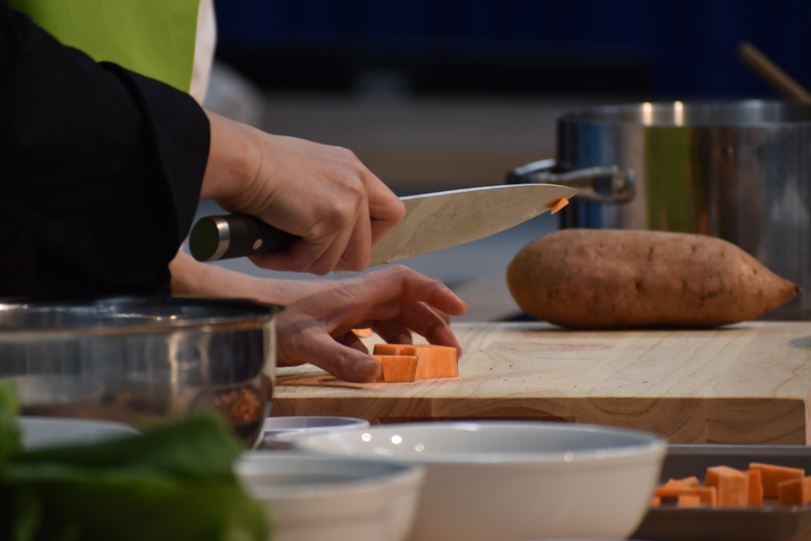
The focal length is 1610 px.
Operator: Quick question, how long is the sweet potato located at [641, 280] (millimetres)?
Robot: About 224 millimetres
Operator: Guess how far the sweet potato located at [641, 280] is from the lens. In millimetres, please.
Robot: About 1236 millimetres
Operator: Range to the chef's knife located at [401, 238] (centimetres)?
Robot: About 110.2 centimetres
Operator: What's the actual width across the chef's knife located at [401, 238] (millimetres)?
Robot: About 42 millimetres
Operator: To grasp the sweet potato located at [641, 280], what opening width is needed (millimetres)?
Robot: About 72 millimetres
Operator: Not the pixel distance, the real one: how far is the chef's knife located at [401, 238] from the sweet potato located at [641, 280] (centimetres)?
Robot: About 22.9 centimetres
